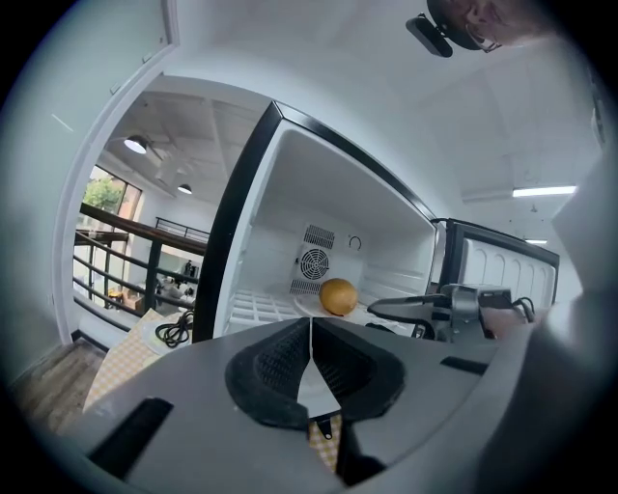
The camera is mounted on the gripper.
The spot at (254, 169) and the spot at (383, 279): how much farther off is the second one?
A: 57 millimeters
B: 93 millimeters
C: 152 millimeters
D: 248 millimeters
D
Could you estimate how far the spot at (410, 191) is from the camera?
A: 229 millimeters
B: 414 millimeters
A
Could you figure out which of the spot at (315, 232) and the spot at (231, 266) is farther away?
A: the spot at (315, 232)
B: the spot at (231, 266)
A
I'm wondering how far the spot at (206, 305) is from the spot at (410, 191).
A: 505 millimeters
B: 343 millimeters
B
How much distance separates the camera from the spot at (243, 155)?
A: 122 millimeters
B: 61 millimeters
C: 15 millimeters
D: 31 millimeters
A
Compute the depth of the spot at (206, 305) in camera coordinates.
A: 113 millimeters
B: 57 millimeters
A
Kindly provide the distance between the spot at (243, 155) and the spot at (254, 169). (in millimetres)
18 millimeters
